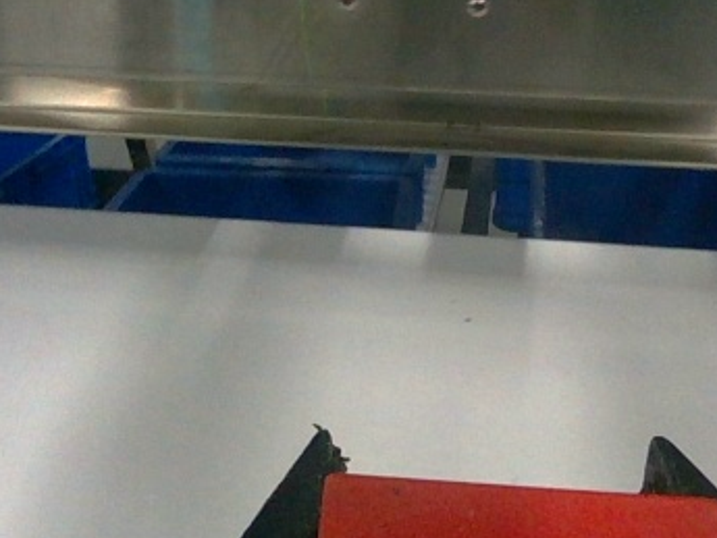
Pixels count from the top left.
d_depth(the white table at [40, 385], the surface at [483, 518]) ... 0.346 m.
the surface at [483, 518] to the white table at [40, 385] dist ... 0.385 m.
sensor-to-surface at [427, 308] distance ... 0.439 m.
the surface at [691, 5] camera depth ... 0.338 m.
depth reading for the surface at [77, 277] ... 0.475 m.
